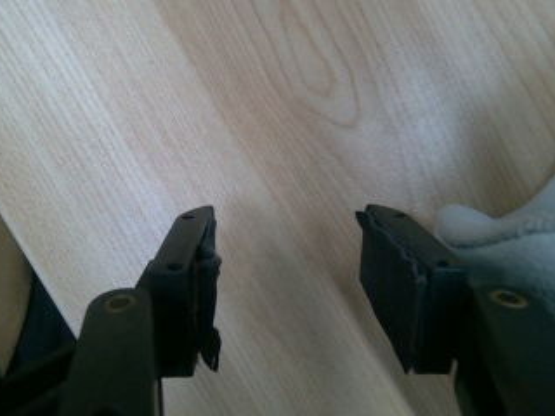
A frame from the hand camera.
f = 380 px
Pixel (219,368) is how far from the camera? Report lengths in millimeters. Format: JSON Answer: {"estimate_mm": 128}
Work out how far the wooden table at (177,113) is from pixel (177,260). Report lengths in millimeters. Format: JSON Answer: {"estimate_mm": 69}
